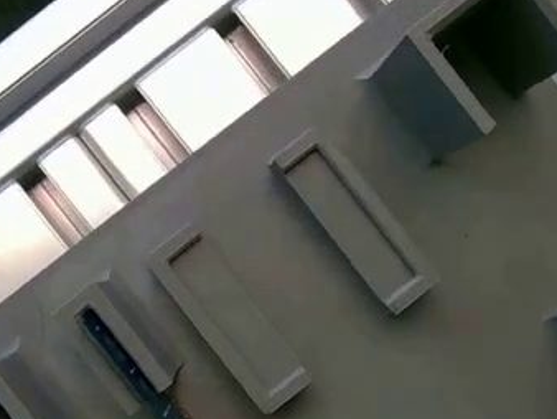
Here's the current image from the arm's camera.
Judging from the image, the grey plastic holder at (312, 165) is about 57 millimetres long.
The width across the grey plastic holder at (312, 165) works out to 18 millimetres.
